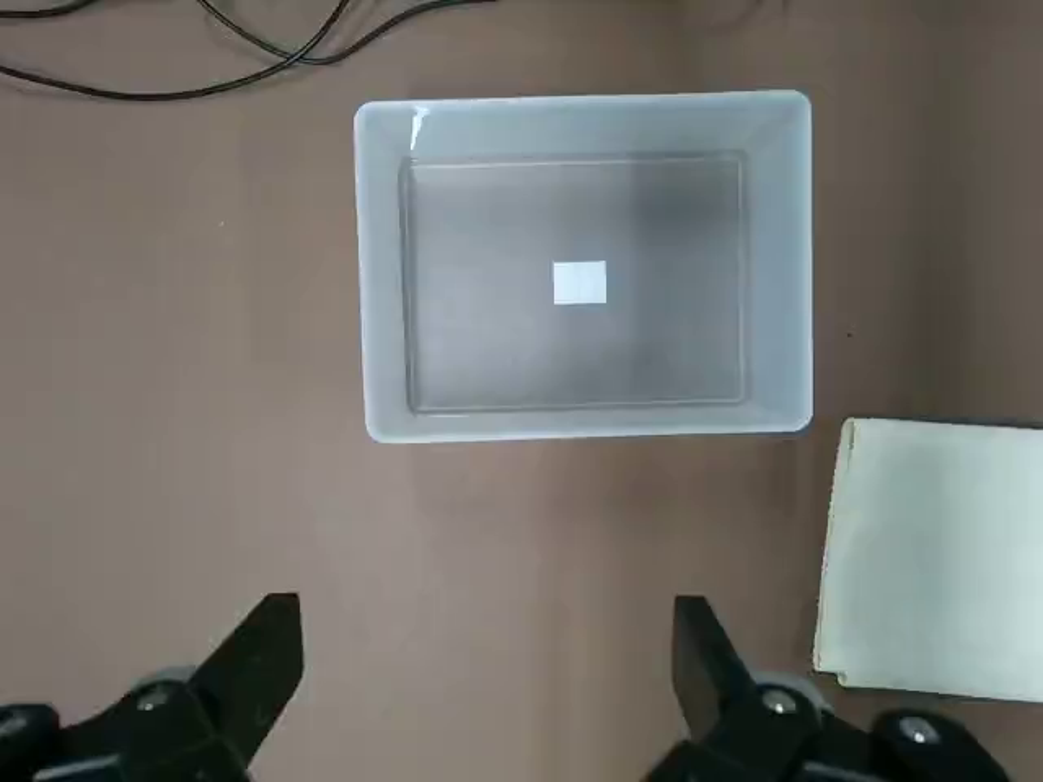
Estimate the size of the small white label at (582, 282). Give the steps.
Physical span ≈ 4.5 cm
Opposite edges: (553, 282), (605, 282)
Apparent span = 605 - 553 = 52 px
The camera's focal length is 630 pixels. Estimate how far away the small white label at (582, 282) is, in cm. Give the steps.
Depth = focal length * physical span / apparent span = 630 * 4.5 / 52 = 54.5 cm
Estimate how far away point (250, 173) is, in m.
0.544
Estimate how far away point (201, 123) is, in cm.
54.1
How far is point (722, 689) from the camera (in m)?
0.105
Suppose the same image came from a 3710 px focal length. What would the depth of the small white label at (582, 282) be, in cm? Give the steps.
Depth = focal length * physical span / apparent span = 3710 * 4.5 / 52 = 321.1 cm
